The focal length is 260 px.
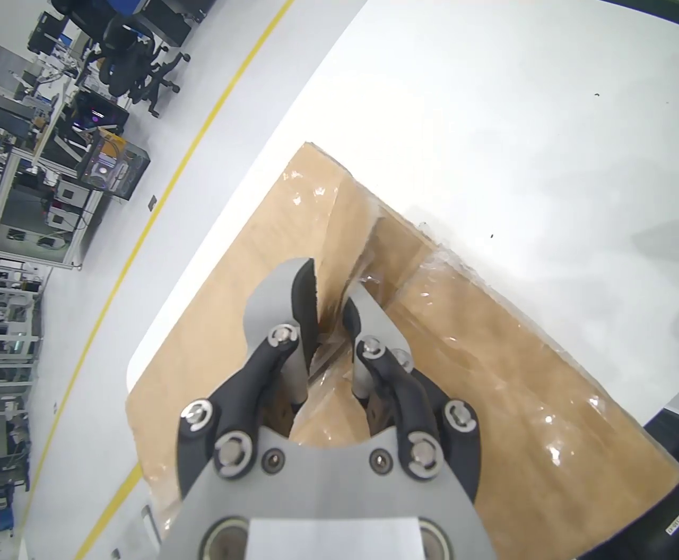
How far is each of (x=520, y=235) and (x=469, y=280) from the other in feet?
0.60

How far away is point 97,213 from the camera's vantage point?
106.89 inches

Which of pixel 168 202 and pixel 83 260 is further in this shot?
pixel 83 260

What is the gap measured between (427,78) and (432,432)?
1.344 ft

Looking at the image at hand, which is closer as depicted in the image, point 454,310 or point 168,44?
point 454,310

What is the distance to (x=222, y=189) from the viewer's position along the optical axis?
1.58 m

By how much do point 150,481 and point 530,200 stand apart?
436mm

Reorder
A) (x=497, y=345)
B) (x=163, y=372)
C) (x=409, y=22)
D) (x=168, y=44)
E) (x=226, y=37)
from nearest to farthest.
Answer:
(x=497, y=345) < (x=163, y=372) < (x=409, y=22) < (x=226, y=37) < (x=168, y=44)

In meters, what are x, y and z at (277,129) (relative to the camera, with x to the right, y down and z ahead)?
(-0.095, -0.274, 0.450)

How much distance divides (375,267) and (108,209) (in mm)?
3467

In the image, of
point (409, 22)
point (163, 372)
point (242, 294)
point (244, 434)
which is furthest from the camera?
point (409, 22)

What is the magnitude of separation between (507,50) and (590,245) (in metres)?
0.25

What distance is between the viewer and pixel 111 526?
160.7 centimetres

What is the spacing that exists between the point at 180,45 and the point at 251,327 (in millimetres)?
3830

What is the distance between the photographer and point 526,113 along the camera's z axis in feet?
0.83

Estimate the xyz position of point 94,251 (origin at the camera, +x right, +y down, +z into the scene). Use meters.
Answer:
(-2.493, -0.315, 2.551)

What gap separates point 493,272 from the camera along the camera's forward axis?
24.9 centimetres

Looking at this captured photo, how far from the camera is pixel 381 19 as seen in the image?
0.37 m

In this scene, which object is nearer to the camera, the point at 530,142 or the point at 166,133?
the point at 530,142

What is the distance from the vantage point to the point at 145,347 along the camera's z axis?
564 mm

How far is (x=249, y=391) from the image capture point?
0.07 m

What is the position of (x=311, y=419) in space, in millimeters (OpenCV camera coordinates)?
(-11, 76, 138)

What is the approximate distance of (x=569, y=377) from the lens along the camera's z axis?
0.09 m
